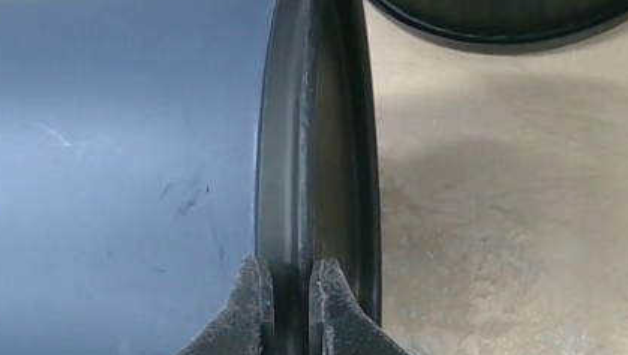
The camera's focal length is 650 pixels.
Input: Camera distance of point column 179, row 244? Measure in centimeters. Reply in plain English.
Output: Point column 179, row 244 lies at roughly 13.4 centimeters from the camera.
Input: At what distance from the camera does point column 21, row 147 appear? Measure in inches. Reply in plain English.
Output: Looking through the camera, point column 21, row 147 is about 5.8 inches away.
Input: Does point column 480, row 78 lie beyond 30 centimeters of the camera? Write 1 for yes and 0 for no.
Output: 1
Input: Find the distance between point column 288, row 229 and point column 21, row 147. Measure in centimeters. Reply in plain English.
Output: The distance from point column 288, row 229 to point column 21, row 147 is 6.6 centimeters.
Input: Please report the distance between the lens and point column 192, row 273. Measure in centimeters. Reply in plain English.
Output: Looking through the camera, point column 192, row 273 is about 13.3 centimeters away.
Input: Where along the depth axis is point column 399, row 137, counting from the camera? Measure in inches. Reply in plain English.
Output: The distance between the lens and point column 399, row 137 is 15.2 inches.
